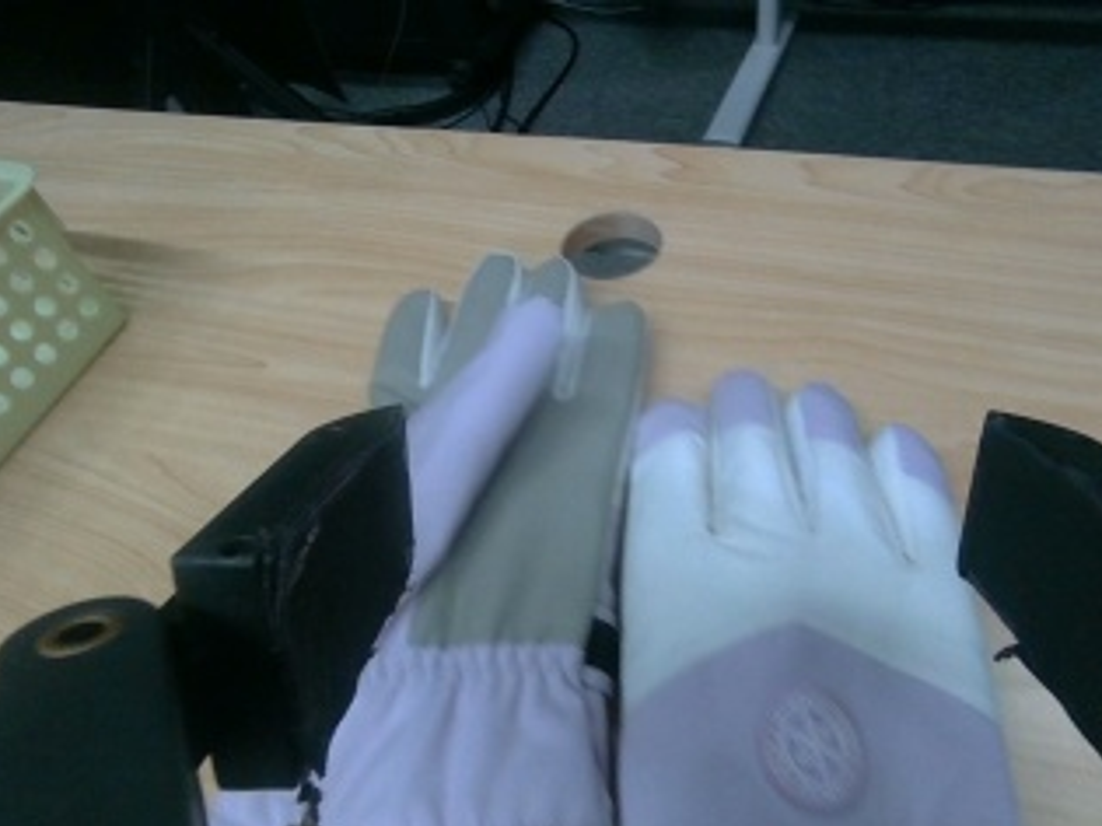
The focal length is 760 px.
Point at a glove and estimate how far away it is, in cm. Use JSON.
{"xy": [809, 729], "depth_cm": 19.5}
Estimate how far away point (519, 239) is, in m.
0.389
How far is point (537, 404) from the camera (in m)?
0.289
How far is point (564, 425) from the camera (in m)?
0.281
